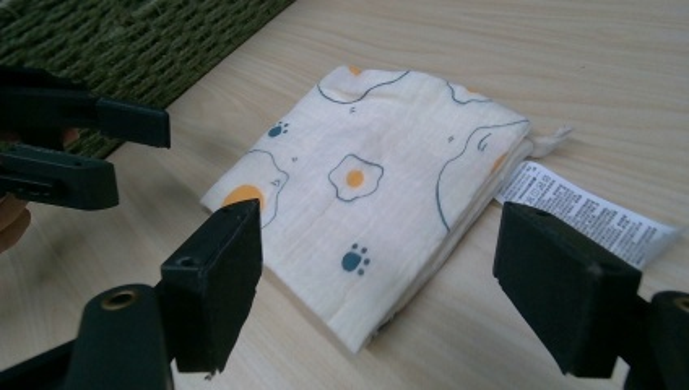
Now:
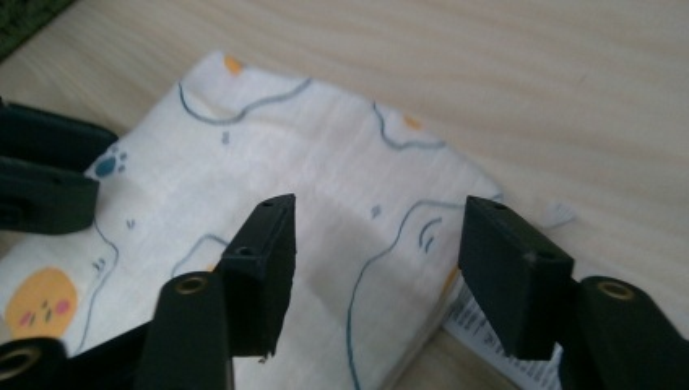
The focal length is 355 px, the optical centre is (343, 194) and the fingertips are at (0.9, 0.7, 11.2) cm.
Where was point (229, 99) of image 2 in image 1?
[357, 87]
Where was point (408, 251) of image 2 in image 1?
[472, 152]
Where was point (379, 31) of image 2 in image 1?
[446, 49]
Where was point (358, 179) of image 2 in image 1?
[439, 123]
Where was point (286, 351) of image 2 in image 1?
[400, 208]
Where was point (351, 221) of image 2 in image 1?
[436, 145]
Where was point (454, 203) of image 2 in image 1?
[498, 125]
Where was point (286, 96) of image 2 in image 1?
[394, 81]
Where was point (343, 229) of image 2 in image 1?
[431, 149]
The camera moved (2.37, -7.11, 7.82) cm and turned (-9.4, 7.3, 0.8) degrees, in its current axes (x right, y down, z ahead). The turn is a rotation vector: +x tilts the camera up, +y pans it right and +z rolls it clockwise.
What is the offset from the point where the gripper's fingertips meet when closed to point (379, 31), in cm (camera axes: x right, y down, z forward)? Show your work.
Match in image 1: (446, 49)
Lens distortion: small
Without the rotation = (446, 49) rotated by (9.4, -7.3, -0.8) degrees = (402, -20)
Parallax in y = -20 - 31 = -51 px
Pixels from centre = -20 - 194 = -214 px
Depth = (focal length × move down - pixels from centre × move ahead) / parallax = (355 × (-7.11) - (-214) × 7.82) / (-51) = (-2524.05 - (-1673.48)) / (-51) = -850.57 / (-51) = 16.7 cm
Right of the camera = (x - centre x) × depth / focal length = (379 - 343) × 16.7 / 355 = 1.7 cm
Down from the camera = (y - centre y) × depth / focal length = (31 - 194) × 16.7 / 355 = -7.7 cm
Offset = (right, down, depth) - fingertips = (1.7, -7.7, 16.7) - (0.9, 0.7, 11.2) = (0.8, -8.4, 5.5) cm
Between the fingers? no
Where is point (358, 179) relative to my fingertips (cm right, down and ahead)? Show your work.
Match in image 1: (439, 123)
Lens distortion: small
Without the rotation = (439, 123) rotated by (9.4, -7.3, -0.8) degrees = (394, 61)
Parallax in y = 61 - 179 = -118 px
Pixels from centre = 61 - 194 = -133 px
Depth = (focal length × move down - pixels from centre × move ahead) / parallax = (355 × (-7.11) - (-133) × 7.82) / (-118) = (-2524.05 - (-1040.06)) / (-118) = -1483.99 / (-118) = 12.6 cm
Right of the camera = (x - centre x) × depth / focal length = (358 - 343) × 12.6 / 355 = 0.5 cm
Down from the camera = (y - centre y) × depth / focal length = (179 - 194) × 12.6 / 355 = -0.5 cm
Offset = (right, down, depth) - fingertips = (0.5, -0.5, 12.6) - (0.9, 0.7, 11.2) = (-0.4, -1.2, 1.4) cm
Between the fingers? no
